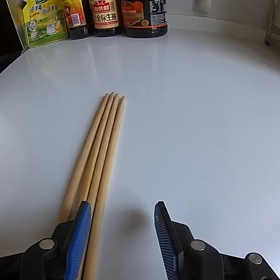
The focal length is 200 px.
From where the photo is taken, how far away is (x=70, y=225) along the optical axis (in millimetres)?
88

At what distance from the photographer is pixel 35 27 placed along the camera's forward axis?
41.5 centimetres

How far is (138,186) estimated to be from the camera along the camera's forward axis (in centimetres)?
14.7

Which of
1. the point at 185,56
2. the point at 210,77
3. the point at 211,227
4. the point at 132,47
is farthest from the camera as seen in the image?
the point at 132,47

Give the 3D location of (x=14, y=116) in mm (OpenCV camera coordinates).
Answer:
(-167, -37, 223)

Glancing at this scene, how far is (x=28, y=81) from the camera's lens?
29.0cm

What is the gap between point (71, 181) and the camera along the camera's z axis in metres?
0.147

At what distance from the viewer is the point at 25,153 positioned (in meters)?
0.176

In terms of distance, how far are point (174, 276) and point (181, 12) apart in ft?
1.725

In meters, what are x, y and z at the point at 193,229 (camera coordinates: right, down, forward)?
(0.038, 0.060, 0.121)

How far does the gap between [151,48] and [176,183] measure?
0.278m

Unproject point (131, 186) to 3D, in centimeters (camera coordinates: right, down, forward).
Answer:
(-0.7, 3.6, 14.7)

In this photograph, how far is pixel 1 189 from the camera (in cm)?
14.7

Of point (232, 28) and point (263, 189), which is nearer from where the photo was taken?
point (263, 189)

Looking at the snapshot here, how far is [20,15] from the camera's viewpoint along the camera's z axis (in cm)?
38.4

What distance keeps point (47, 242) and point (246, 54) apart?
432 millimetres

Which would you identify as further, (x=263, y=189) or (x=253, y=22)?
(x=253, y=22)

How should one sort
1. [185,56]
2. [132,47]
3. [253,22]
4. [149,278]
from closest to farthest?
[149,278]
[185,56]
[132,47]
[253,22]

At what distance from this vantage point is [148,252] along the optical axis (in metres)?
0.112

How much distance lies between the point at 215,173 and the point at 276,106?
15.8 cm

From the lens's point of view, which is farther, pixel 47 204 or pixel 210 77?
pixel 210 77

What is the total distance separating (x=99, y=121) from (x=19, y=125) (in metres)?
0.107

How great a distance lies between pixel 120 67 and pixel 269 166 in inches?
9.36
